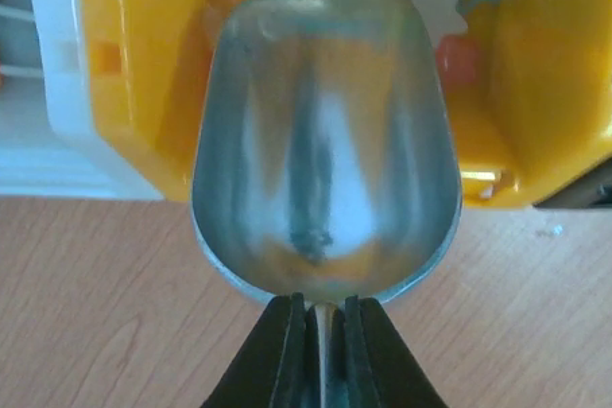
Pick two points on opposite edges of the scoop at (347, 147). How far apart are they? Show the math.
Actual span: about 6.1 cm
Opposite edges: (198, 147), (453, 147)
Apparent span = 453 - 198 = 255 px
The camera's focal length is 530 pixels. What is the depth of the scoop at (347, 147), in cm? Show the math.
Distance = focal length * actual span / apparent span = 530 * 6.1 / 255 = 12.7 cm
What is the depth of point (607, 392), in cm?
23.9
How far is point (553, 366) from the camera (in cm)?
23.5
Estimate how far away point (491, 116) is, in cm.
17.8
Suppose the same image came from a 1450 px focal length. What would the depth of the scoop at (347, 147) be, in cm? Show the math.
Distance = focal length * actual span / apparent span = 1450 * 6.1 / 255 = 34.7 cm
